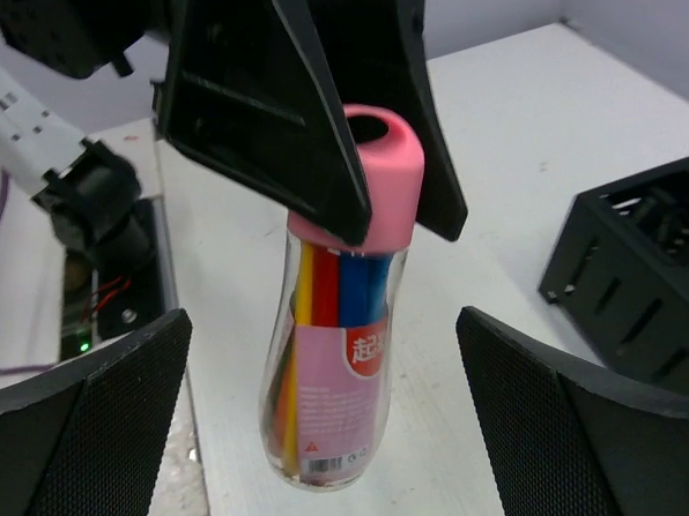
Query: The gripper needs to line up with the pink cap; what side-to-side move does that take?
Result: 2.0 centimeters right.
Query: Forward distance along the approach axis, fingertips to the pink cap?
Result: Around 2.3 centimeters.
